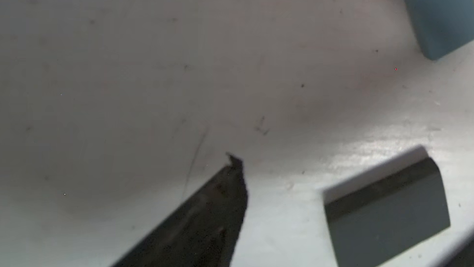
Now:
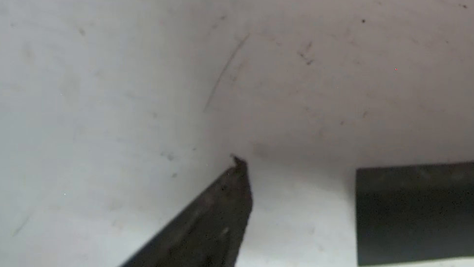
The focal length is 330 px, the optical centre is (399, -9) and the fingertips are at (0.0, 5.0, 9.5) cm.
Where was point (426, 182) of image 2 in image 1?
[381, 193]
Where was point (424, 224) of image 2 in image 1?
[387, 226]
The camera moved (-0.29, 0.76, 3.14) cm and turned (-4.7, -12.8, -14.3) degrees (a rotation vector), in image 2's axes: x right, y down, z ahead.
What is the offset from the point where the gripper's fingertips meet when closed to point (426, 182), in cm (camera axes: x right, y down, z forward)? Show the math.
In image 1: (381, 193)
Lens distortion: small, but non-square pixels can throw off triangulation
Depth by eye ~ 9.4 cm
Right of the camera ~ 0.8 cm
Down from the camera ~ 5.1 cm
From the fingertips = (right, down, depth) - fingertips = (0.8, 5.1, 9.4) - (0.0, 5.0, 9.5) = (0.8, 0.1, -0.1) cm
If I closed now, would that point be between the fingertips? yes
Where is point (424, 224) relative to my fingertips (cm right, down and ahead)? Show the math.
In image 1: (387, 226)
Lens distortion: small
Corrected for the turn = (387, 226) rotated by (4.7, 12.8, 14.3) degrees = (407, 186)
Shift in y = 186 - 224 = -38 px
Pixels from centre = 186 - (-9) = 195 px
Depth = (focal length * move down - pixels from centre * move ahead) / shift = (330 * 0.76 - 195 * 3.14) / (-38) = (250.8 - 612.3) / (-38) = -361.5 / (-38) = 9.5 cm
Right of the camera ~ 0.7 cm
Down from the camera ~ 6.3 cm
From the fingertips = (right, down, depth) - fingertips = (0.7, 6.3, 9.5) - (0.0, 5.0, 9.5) = (0.7, 1.3, 0.0) cm
If I closed now, would that point be between the fingertips? maybe
